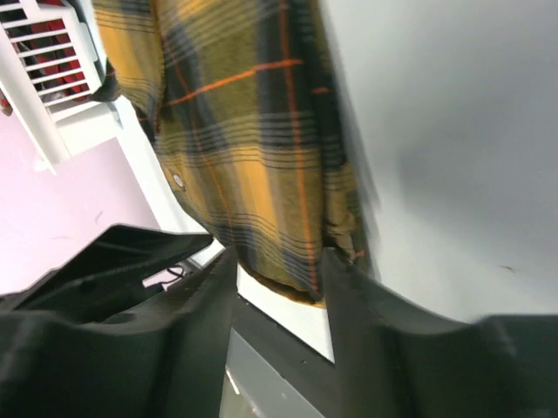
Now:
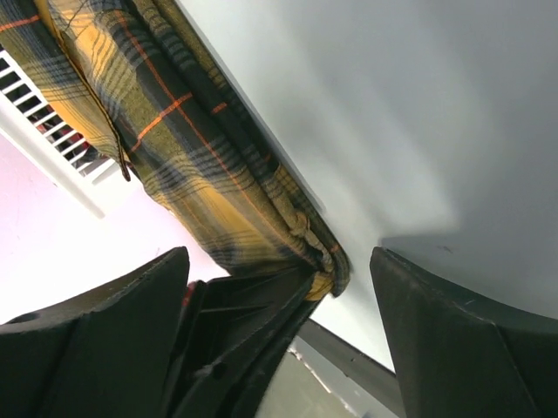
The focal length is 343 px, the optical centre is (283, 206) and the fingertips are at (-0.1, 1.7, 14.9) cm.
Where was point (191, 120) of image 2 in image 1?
[293, 82]
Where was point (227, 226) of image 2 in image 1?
[249, 206]
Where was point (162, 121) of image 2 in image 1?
[255, 75]
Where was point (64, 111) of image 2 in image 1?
[112, 40]
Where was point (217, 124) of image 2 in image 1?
[311, 101]
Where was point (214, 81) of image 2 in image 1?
[321, 64]
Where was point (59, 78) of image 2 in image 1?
[128, 6]
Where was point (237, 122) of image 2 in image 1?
[330, 109]
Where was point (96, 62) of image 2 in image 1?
[191, 1]
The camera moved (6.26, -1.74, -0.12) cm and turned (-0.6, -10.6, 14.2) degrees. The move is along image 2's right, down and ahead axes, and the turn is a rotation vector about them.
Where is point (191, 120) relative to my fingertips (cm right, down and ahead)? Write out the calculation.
Match in image 1: (293, 82)
Lens distortion: small
With the camera's turn undone = (293, 82) rotated by (0.6, 10.6, -14.2) degrees = (325, 70)
Parallax in x = 325 - 191 = 134 px
Pixels from centre = 325 - 283 = 42 px
Depth = (focal length * move right - pixels from centre * move ahead) / parallax = (343 * 6.26 - 42 * (-0.12)) / 134 = (2147.18 - (-5.04)) / 134 = 2152.22 / 134 = 16.1 cm
Right of the camera = (x - centre x) * depth / focal length = (191 - 283) * 16.1 / 343 = -4.3 cm
Down from the camera = (y - centre y) * depth / focal length = (120 - 206) * 16.1 / 343 = -4.0 cm
From the fingertips = (right, down, depth) - fingertips = (-4.3, -4.0, 16.1) - (-0.1, 1.7, 14.9) = (-4.2, -5.7, 1.2) cm
Would the fingertips close on that exact spot? no
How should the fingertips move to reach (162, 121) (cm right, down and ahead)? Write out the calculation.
Match in image 1: (255, 75)
Lens distortion: small
With the camera's turn undone = (255, 75) rotated by (0.6, 10.6, -14.2) degrees = (286, 75)
Parallax in x = 286 - 162 = 124 px
Pixels from centre = 286 - 283 = 3 px
Depth = (focal length * move right - pixels from centre * move ahead) / parallax = (343 * 6.26 - 3 * (-0.12)) / 124 = (2147.18 - (-0.36)) / 124 = 2147.54 / 124 = 17.3 cm
Right of the camera = (x - centre x) * depth / focal length = (162 - 283) * 17.3 / 343 = -6.1 cm
Down from the camera = (y - centre y) * depth / focal length = (121 - 206) * 17.3 / 343 = -4.3 cm
From the fingertips = (right, down, depth) - fingertips = (-6.1, -4.3, 17.3) - (-0.1, 1.7, 14.9) = (-6.0, -6.0, 2.4) cm
Would the fingertips close on that exact spot? no
